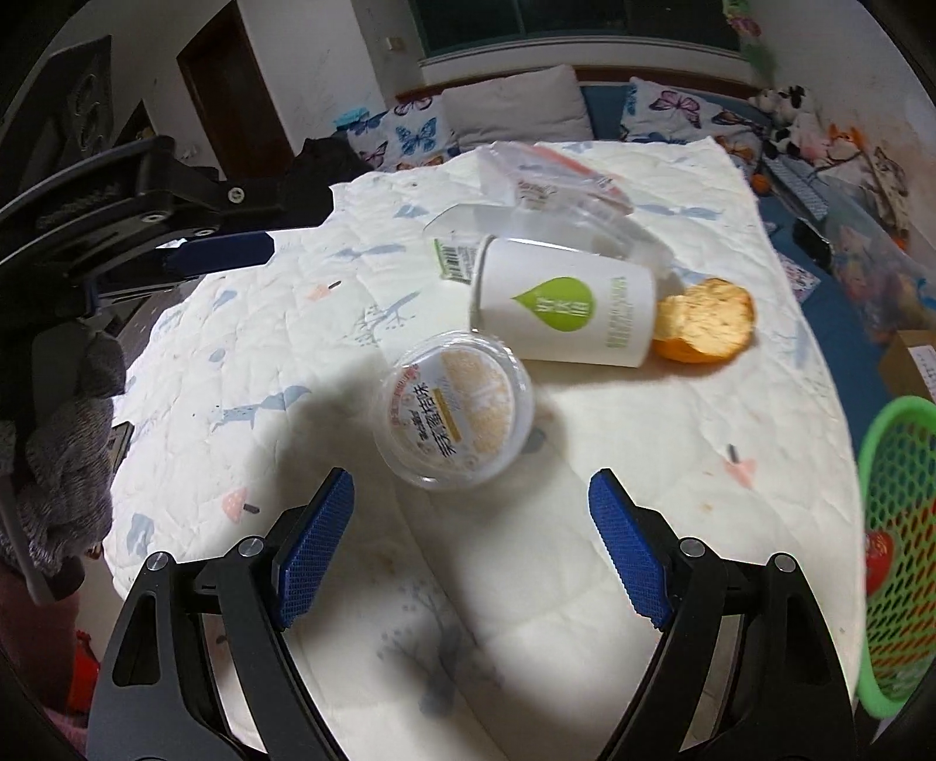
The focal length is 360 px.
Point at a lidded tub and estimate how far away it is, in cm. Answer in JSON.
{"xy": [457, 410], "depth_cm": 15.4}
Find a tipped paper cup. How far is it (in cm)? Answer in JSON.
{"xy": [562, 308], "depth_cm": 14.9}
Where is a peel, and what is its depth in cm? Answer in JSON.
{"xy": [702, 319], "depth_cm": 17.4}
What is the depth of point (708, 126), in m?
0.883
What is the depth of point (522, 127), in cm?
118.3
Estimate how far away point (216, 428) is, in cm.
22.5
